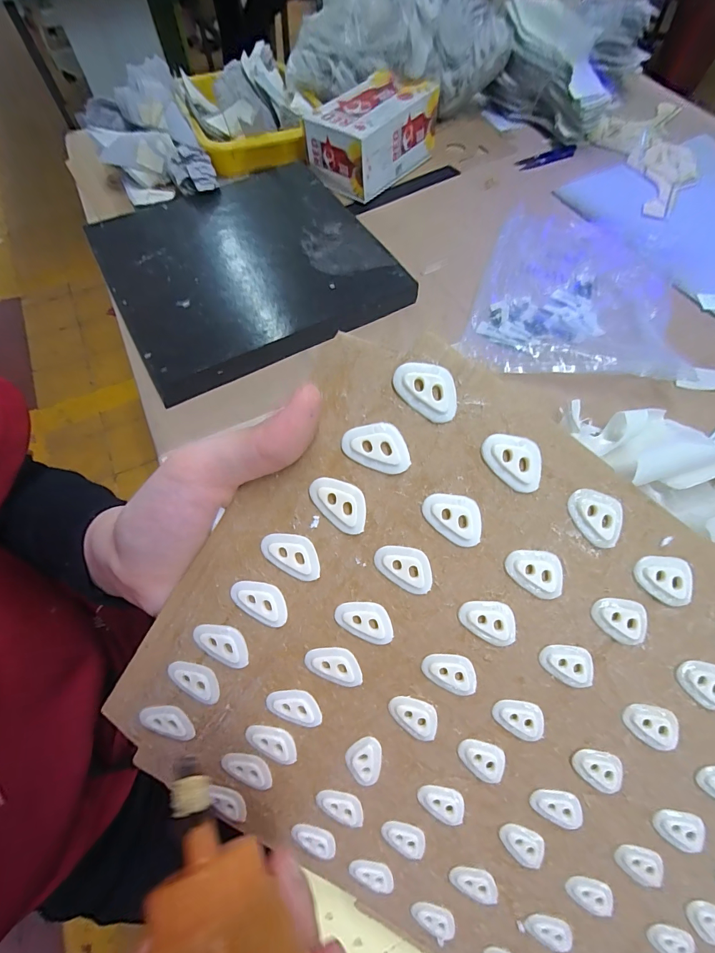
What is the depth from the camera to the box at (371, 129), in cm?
51.3
